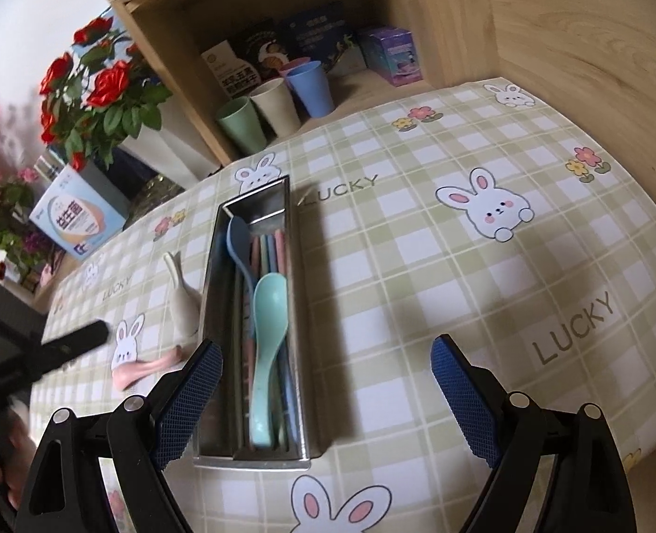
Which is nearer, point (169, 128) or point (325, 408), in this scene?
point (325, 408)

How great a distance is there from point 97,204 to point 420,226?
72.4 centimetres

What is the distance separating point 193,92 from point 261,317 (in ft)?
1.314

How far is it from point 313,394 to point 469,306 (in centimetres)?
13.7

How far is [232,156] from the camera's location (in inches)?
18.65

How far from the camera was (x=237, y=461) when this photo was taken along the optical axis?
156 mm

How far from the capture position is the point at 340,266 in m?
0.269

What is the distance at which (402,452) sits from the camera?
6.44 inches

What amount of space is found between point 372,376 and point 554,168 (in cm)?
29.8

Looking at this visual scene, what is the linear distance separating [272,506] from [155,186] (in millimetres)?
762

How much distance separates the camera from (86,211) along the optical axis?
1.779 feet

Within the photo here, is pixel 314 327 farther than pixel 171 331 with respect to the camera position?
No

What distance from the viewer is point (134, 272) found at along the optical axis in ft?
1.341

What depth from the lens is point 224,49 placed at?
45.7 cm

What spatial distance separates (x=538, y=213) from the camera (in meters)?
0.223

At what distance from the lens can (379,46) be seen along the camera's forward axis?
0.439m

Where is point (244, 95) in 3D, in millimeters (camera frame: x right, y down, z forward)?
(-186, -384, 550)

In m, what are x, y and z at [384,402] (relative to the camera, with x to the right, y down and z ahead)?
(0.040, 0.097, 0.188)

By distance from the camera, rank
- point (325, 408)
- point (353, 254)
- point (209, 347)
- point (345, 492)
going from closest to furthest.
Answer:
point (209, 347) → point (345, 492) → point (325, 408) → point (353, 254)

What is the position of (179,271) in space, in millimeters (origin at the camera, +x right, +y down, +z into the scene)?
(-197, 7, 350)

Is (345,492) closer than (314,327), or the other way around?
(345,492)

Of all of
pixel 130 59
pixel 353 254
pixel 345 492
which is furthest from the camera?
pixel 130 59

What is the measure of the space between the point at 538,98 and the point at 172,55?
1.969 feet
